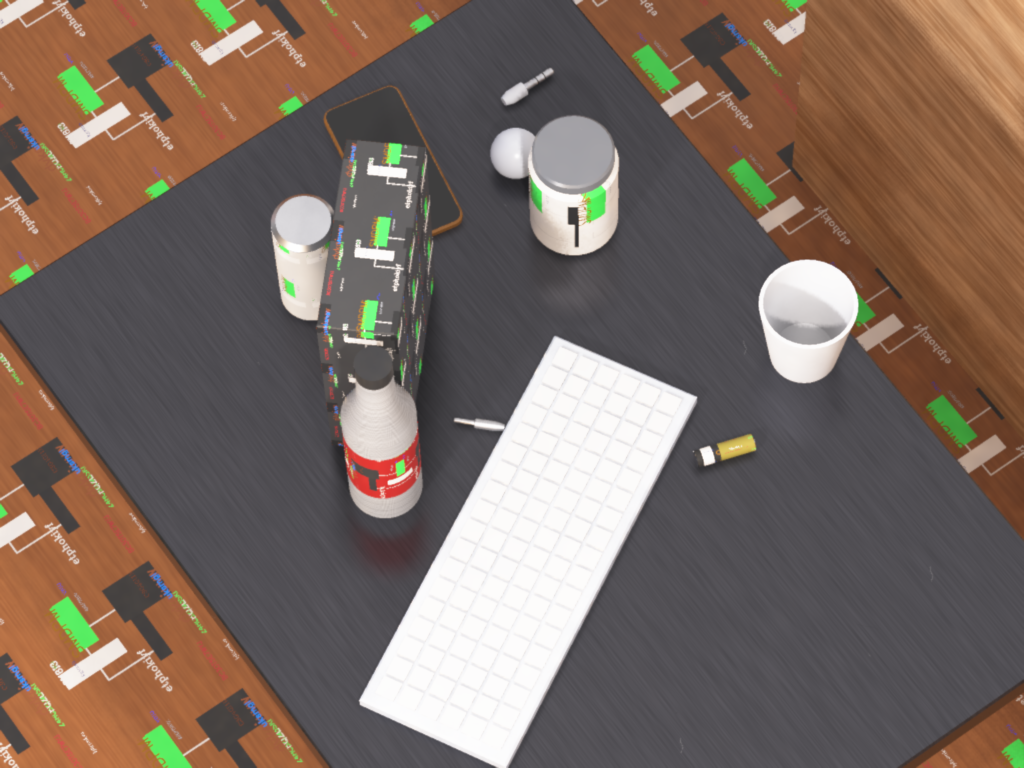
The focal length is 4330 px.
[INFO] distance camera to the battery at (724, 450) (m): 3.54
[INFO] measured depth of the plug at (524, 88) (m): 3.69
[INFO] depth of the ball at (512, 152) (m): 3.63
[INFO] depth of the cup at (807, 318) (m): 3.59
[INFO] pixel (329, 80) depth (from camera) (m): 4.57
[INFO] camera depth of pixel (612, 154) (m): 3.54
